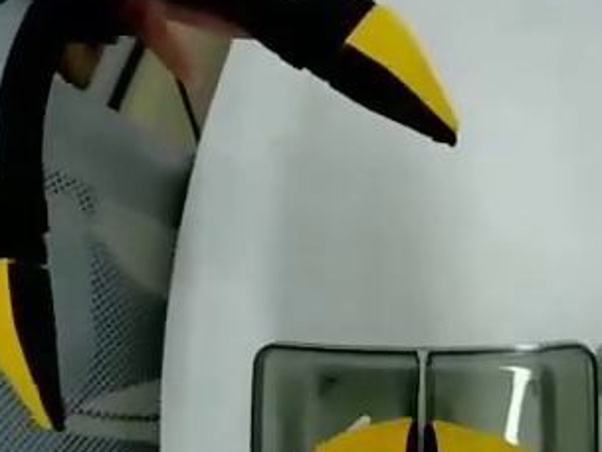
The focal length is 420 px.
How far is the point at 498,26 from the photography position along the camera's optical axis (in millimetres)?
215

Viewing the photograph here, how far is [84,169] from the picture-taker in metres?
0.21

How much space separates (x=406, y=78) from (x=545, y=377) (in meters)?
0.13

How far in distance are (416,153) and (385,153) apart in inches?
0.63

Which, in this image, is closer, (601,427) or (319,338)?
(601,427)

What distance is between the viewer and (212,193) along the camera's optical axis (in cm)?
23.4

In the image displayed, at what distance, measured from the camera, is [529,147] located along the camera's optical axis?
0.590 feet

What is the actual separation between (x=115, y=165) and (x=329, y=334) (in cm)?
15.0

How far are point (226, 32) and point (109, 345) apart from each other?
176 millimetres

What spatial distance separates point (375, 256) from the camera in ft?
0.61

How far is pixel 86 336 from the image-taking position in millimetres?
211

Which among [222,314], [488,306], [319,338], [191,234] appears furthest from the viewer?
[191,234]

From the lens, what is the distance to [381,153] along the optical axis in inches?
8.12

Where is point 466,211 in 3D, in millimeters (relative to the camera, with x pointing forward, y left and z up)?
(180, -75, 7)

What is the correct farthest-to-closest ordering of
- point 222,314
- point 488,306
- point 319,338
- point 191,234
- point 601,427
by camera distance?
point 191,234, point 222,314, point 319,338, point 488,306, point 601,427

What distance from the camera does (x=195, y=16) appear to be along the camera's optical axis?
0.482 feet

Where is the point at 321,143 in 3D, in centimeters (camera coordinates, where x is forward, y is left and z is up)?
(22.1, -1.0, 4.4)

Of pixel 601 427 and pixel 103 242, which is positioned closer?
pixel 601 427

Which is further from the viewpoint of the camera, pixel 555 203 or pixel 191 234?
pixel 191 234

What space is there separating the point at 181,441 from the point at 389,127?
19.4 centimetres

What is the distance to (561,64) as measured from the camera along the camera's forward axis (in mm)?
191

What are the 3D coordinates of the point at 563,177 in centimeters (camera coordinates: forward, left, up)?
(16.8, -12.2, 2.4)

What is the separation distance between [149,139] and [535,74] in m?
0.23
